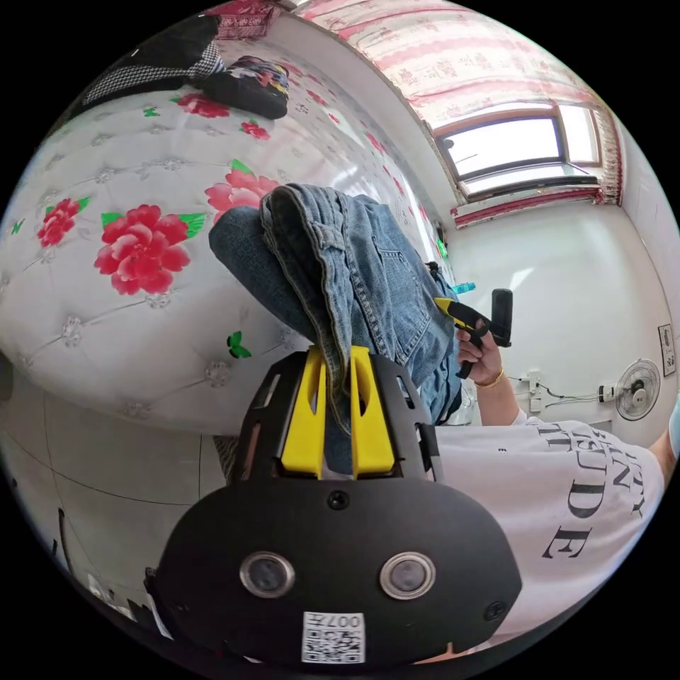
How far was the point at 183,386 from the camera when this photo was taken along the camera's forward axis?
0.20 meters

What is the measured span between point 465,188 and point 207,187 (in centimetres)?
248.0

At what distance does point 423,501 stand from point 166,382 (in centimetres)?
27.3

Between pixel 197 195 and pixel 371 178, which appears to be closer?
pixel 197 195

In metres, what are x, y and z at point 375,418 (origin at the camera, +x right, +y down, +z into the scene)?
(0.014, 0.030, 0.077)

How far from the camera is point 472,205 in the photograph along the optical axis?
154.4 centimetres

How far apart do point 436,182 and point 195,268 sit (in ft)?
7.97

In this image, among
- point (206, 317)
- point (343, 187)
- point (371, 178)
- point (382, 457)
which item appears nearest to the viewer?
point (382, 457)

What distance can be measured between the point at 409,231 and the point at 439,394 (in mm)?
944

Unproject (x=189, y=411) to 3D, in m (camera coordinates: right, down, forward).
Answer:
(-0.193, 0.083, 0.200)

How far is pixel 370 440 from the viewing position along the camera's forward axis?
0.226 feet

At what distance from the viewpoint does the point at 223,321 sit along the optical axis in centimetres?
24.9

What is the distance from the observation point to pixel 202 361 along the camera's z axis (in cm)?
21.9

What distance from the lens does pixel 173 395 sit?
0.615 ft

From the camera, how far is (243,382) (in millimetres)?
258

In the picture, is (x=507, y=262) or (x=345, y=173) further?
(x=507, y=262)

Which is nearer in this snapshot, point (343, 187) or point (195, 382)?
point (195, 382)

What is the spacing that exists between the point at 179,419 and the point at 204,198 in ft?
1.10

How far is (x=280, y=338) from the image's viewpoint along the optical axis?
1.039 feet

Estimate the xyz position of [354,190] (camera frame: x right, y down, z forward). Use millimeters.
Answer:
(48, -576, 608)

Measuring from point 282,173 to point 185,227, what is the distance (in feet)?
0.97

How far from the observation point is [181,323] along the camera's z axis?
20.4 centimetres

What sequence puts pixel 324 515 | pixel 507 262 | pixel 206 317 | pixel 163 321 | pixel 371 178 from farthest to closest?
pixel 507 262 → pixel 371 178 → pixel 206 317 → pixel 163 321 → pixel 324 515
